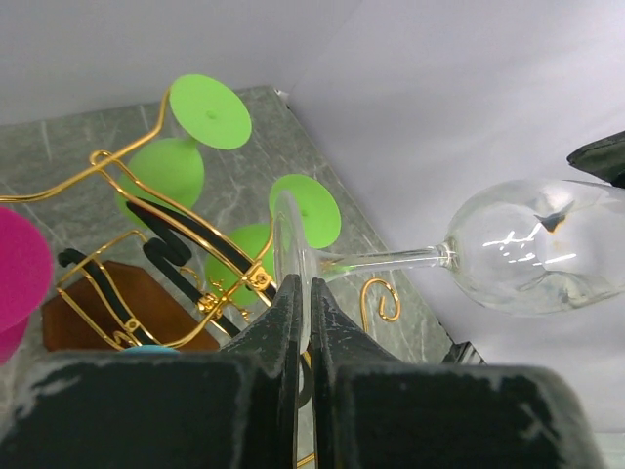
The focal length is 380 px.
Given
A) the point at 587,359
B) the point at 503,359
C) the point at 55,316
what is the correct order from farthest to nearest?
the point at 503,359
the point at 587,359
the point at 55,316

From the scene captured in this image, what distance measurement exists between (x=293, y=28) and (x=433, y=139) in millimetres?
333

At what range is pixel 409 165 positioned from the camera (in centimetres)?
79.0

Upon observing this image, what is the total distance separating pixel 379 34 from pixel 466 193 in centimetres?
34.8

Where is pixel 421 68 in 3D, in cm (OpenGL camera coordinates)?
(20.3, 31.1, -70.3)

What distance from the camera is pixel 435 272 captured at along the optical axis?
850 mm

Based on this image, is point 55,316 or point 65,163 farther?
point 65,163

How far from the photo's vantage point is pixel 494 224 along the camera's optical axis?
177 mm

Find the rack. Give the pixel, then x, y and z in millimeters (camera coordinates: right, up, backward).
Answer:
[146, 195], at (-121, 30, -281)

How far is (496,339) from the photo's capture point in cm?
82.8

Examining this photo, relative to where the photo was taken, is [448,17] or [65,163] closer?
[65,163]

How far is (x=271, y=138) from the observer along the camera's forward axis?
0.78m

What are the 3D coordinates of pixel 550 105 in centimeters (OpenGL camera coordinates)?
(38.4, 21.2, -60.9)

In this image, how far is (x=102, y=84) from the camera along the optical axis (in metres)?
0.54

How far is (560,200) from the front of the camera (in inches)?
6.90

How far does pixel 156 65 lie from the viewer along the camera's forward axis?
573mm

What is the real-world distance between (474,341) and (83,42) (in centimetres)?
89.6

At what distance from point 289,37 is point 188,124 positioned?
49.6 centimetres
